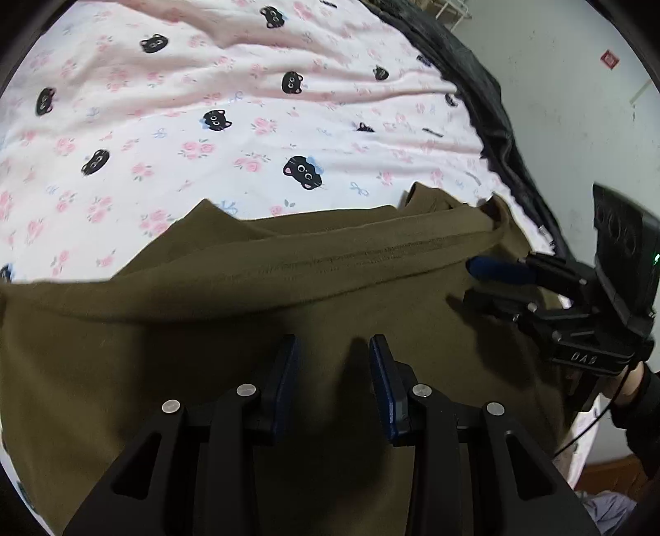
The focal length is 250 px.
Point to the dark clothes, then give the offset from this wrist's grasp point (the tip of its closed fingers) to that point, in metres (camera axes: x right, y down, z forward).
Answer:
(487,95), offset (0.295, -0.381, 0.186)

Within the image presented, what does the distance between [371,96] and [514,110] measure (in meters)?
0.441

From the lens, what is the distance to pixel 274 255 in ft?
0.408

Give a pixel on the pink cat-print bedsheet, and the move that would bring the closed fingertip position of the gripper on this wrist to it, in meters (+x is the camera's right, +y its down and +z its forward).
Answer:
[206, 103], offset (-0.128, -0.216, 0.063)

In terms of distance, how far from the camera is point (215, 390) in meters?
0.101

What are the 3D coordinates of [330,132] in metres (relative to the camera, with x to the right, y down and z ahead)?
(0.000, -0.152, 0.232)

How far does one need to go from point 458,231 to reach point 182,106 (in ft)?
0.934

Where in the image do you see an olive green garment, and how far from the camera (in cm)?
(247, 337), 11.6 cm

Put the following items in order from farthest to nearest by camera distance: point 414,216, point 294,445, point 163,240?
point 414,216, point 163,240, point 294,445

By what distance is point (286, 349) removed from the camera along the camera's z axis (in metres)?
0.100

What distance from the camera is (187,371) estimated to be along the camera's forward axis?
10.0 centimetres

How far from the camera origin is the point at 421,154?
282 mm

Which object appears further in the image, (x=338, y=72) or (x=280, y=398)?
(x=338, y=72)

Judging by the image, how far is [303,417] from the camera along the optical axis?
10.4 centimetres

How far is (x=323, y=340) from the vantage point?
0.410 ft

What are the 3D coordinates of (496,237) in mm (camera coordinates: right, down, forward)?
(160, -41, 206)

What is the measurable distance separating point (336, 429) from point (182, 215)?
15.9cm

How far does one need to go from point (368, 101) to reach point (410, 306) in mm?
283

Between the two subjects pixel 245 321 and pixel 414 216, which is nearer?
pixel 245 321

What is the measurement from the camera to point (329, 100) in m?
0.251
